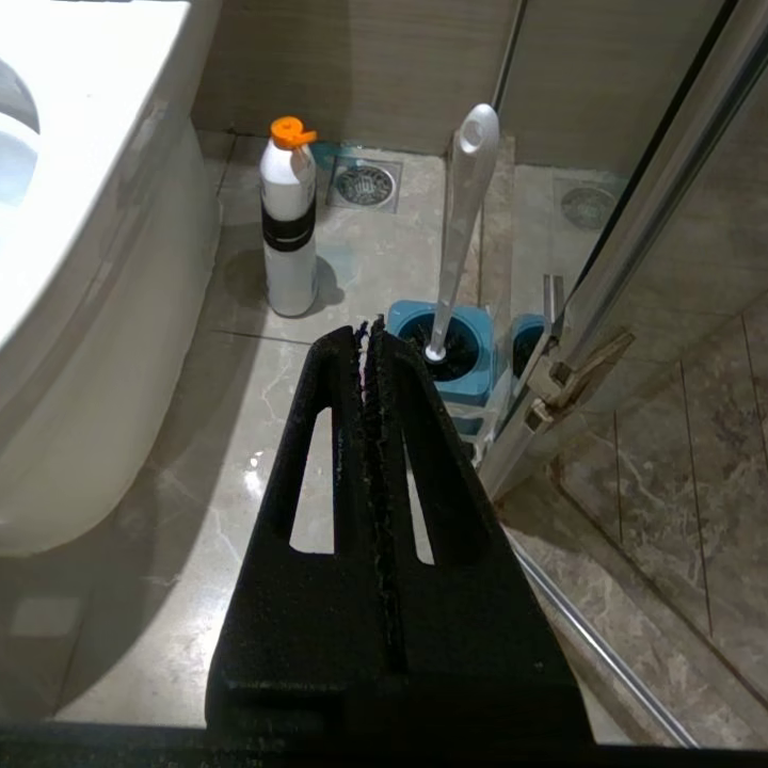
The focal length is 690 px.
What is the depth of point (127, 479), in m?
0.76
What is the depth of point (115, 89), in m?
0.49
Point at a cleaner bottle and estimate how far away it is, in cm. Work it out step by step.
Pixel: (286, 161)
Edge pixels: (262, 216), (315, 216)
Size in pixels = 315 − 262 = 53 px
True size ≈ 5.7 cm
Depth = focal length × true size / size in pixels = 690 × 5.7 / 53 = 74.2 cm
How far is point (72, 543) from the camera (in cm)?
74.7
